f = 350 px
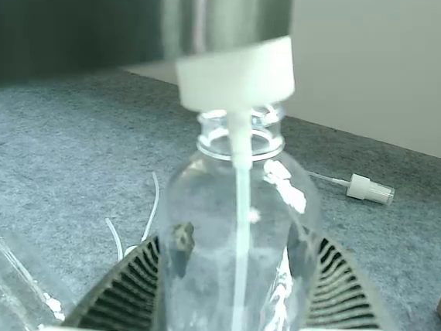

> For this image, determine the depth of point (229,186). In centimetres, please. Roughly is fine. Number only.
9
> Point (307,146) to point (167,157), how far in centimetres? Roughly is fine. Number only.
17
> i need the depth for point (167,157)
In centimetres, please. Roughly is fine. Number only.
40
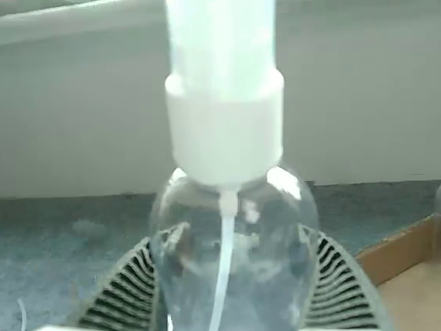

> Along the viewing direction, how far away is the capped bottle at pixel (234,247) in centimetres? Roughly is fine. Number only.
9
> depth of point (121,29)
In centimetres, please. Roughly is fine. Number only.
45
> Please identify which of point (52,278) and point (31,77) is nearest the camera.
point (52,278)
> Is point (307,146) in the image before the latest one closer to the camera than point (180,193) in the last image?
no
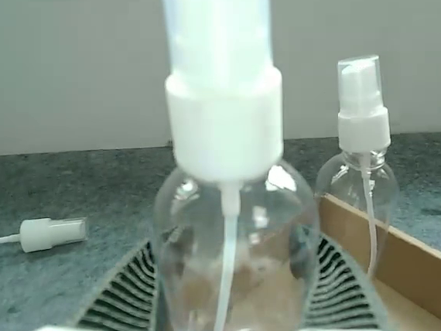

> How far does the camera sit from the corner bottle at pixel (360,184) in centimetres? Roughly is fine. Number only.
17
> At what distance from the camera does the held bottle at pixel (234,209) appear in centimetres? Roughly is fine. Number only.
8
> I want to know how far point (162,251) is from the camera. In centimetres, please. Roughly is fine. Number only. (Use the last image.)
9
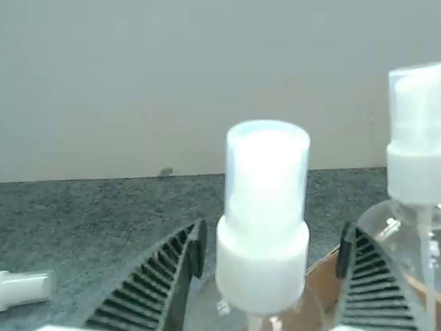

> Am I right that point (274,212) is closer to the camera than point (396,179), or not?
yes
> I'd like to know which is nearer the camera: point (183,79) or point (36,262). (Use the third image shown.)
point (183,79)
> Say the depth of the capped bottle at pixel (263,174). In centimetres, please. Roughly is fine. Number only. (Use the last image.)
7
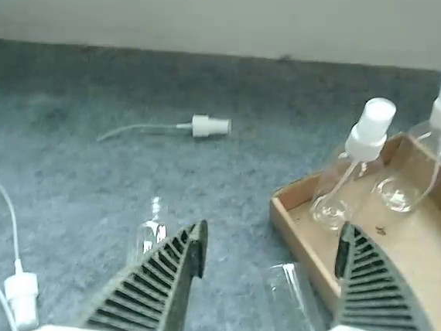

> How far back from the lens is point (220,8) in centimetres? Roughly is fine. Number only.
41
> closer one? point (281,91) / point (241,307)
point (241,307)
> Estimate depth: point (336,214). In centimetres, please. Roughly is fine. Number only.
30
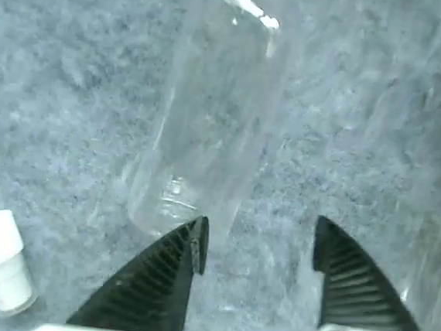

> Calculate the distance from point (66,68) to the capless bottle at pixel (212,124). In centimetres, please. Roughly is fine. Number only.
7
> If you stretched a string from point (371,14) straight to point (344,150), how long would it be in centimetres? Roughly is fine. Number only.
6
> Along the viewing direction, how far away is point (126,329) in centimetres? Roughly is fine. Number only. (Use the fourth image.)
8
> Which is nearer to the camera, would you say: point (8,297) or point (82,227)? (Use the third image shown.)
point (8,297)
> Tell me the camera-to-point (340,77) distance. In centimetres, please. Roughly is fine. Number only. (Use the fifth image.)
43
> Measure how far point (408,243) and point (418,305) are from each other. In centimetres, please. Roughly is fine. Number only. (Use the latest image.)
3
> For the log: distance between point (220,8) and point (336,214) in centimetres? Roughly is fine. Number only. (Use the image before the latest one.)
27
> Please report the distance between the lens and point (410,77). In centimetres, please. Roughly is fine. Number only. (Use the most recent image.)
15
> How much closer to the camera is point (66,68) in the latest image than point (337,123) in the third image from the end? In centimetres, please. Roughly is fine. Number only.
16
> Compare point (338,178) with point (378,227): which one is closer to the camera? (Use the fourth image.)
point (378,227)
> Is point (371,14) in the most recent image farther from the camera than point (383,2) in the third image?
no
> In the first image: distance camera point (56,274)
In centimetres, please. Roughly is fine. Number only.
26
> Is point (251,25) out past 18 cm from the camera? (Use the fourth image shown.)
yes
